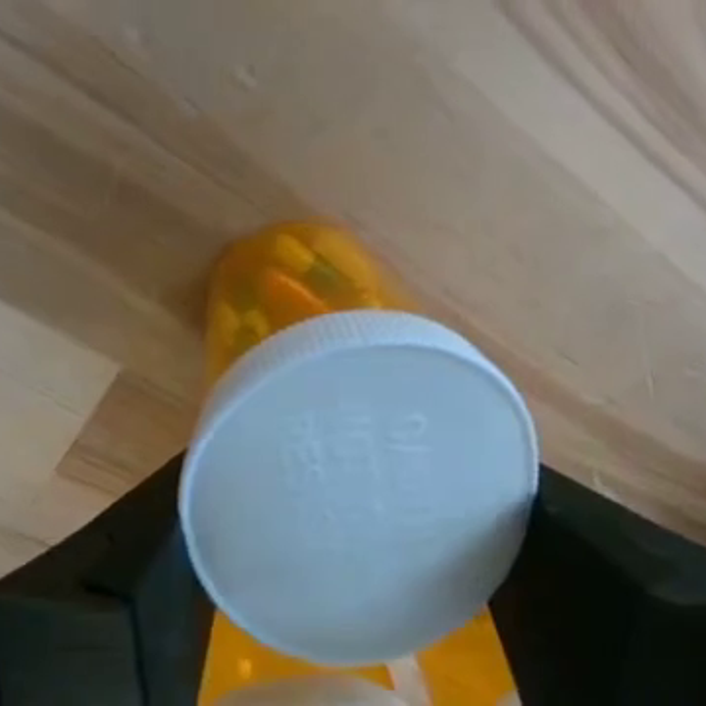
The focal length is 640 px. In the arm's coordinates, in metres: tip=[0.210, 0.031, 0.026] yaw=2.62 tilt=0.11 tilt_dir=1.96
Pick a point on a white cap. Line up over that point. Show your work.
White cap: pixel (361, 471)
Spot straight below the gripper: (353, 462)
Gap right in the picture ≈ -0.005 m
Gap up in the picture ≈ 0.018 m
Picture right, in the arm's axes = (cos(yaw), sin(yaw)) = (cos(2.62), sin(2.62)) = (-0.867, 0.498)
Picture up, in the arm's axes = (-sin(yaw), cos(yaw)) = (-0.498, -0.867)
Move = gap right × picture right + gap up × picture up = -0.005 × (-0.867, 0.498) + 0.018 × (-0.498, -0.867) = (-0.005, -0.018) m
Target = tip + move = (0.210, 0.031) + (-0.005, -0.018) = (0.205, 0.013) m
Distance to move = √((-0.005)² + (-0.018)²) = 0.019 m
Lined up to begin with (within 0.02 m)? 0.019 < 0.02, so yes
